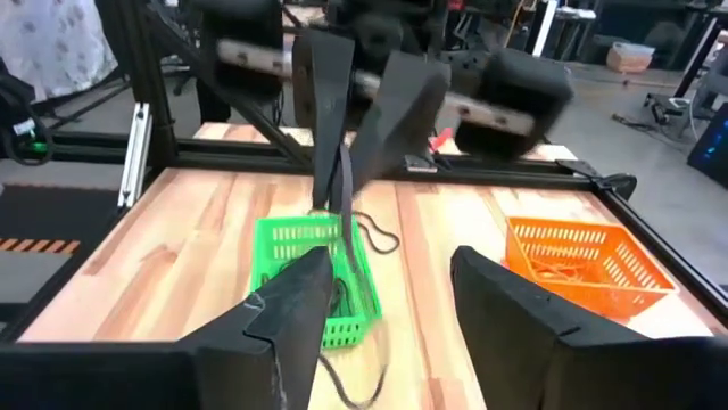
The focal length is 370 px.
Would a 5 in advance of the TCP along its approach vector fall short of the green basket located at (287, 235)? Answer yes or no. yes
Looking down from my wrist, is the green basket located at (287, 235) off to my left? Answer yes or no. yes
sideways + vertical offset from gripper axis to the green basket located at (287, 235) left: 3.9 in and down: 5.2 in
